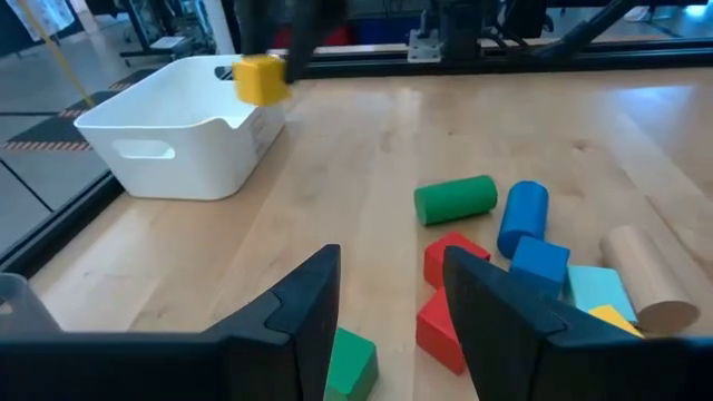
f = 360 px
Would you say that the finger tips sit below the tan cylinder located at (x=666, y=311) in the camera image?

nope

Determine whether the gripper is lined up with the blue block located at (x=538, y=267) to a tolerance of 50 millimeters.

nope

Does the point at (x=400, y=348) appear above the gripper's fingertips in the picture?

nope

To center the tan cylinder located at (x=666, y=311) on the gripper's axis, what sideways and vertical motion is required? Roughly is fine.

right by 158 millimeters, down by 66 millimeters

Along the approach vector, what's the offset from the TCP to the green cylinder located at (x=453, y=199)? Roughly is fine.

approx. 168 millimeters

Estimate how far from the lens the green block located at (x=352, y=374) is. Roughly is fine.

approx. 172 millimeters

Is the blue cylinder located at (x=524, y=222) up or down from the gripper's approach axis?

down

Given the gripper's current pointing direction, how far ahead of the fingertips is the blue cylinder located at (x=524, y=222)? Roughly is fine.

approx. 132 millimeters

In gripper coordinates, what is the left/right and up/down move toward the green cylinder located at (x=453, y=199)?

right by 63 millimeters, down by 37 millimeters

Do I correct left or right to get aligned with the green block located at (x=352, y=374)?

left

